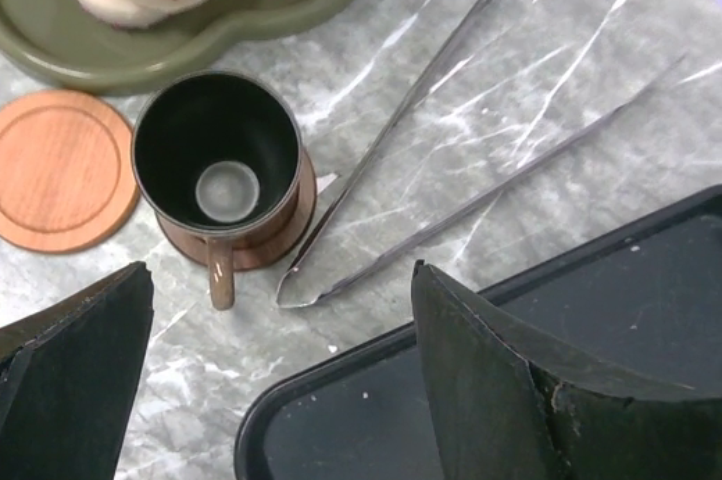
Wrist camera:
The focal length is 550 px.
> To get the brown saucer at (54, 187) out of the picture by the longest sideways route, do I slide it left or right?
Right
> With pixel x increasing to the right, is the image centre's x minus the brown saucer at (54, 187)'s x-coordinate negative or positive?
Positive
